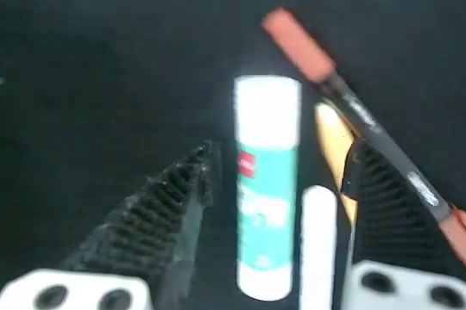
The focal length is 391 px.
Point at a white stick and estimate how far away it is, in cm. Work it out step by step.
Pixel: (316, 248)
Endpoints: (300, 250), (336, 251)
Apparent size = sqrt((336 - 300)^2 + (251 - 250)^2) = 36 px
True size ≈ 1.5 cm
Depth = focal length * true size / apparent size = 391 * 1.5 / 36 = 16.3 cm
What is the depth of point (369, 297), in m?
0.074
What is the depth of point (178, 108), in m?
0.145
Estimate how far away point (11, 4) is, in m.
0.133
